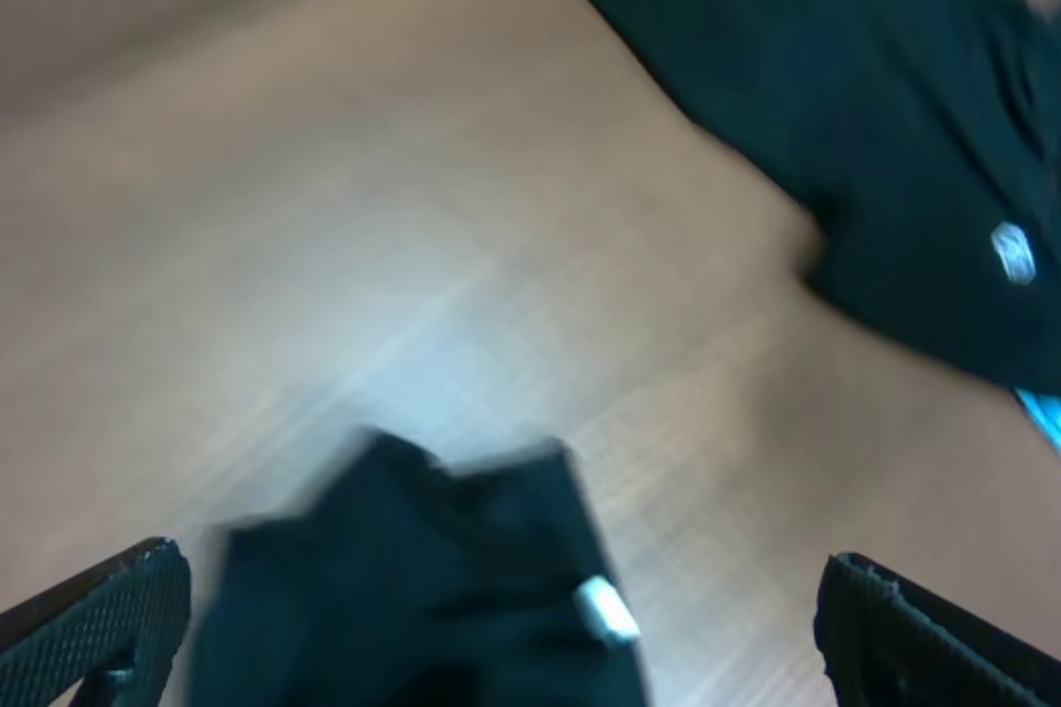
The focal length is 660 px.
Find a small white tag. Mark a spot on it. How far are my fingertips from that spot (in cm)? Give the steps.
Where the fingertips would meet: at (501, 576), depth ≈ 9.5 cm
Small white tag: at (602, 608), depth ≈ 35.0 cm
Forward = object depth - fingertip depth = 35.0 - 9.5 = 25.5 cm
Right of the fingertips ≈ 5.1 cm
Down from the fingertips ≈ 10.7 cm
Distance = √(forward² + right² + down²) = √(25.5² + 5.1² + 10.7²) = 28.1 cm
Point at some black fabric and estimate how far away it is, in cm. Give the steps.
Location: (395, 598)
Edge pixels: (223, 571), (608, 571)
Apparent span = 608 - 223 = 385 px
Physical span ≈ 20.7 cm
Depth = focal length × physical span / apparent span = 660 × 20.7 / 385 = 35.5 cm
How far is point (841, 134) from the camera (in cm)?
46.4
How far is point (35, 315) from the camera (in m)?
0.376
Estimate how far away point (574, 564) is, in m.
0.357
